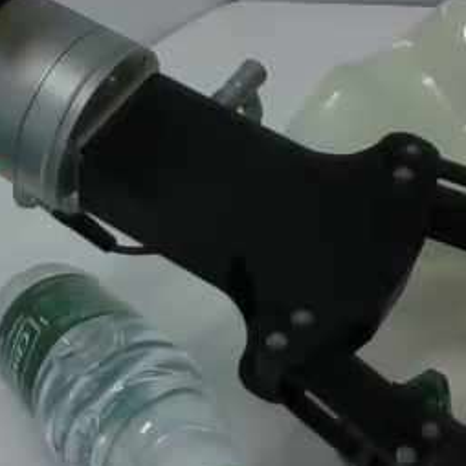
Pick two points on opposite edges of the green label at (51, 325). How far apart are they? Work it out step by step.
Actual size ~ 5.2 cm
Edge pixels: (3, 374), (95, 281)
Size in the image = sqrt((95 - 3)**2 + (374 - 281)**2) = 131 px
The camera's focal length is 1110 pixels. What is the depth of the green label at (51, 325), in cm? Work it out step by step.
Depth = focal length * actual size / size in the image = 1110 * 5.2 / 131 = 44.1 cm
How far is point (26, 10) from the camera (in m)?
0.320
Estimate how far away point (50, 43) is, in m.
0.313
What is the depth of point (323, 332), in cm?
28.3
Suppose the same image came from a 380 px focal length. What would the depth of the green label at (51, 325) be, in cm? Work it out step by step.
Depth = focal length * actual size / size in the image = 380 * 5.2 / 131 = 15.1 cm
